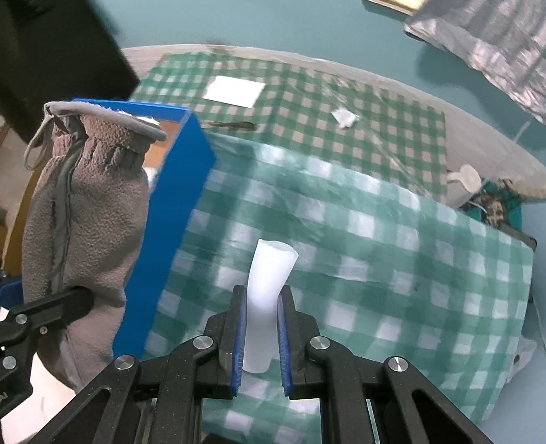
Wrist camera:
(1) Where along the depth axis is the small white rolled cloth near <269, 277>, counting from the camera? I need it in m.
Solution: 0.108 metres
(2) In this picture, how far from the camera is the surface at <354, 231>? I need it in m.
Solution: 0.310 metres
(3) depth from camera for the surface at <395, 104>
I need it in m.
Solution: 0.740 metres
(4) Which is the more distant of the surface at <158, 241> and the green checked tablecloth near <398, 252>?
Solution: The green checked tablecloth near <398, 252>
(5) What's the camera depth reading for the surface at <254, 178>? I need it in m.
Solution: 0.332 metres
(6) Depth reading at the surface at <65, 153>? I need it in m.
Solution: 0.096 metres
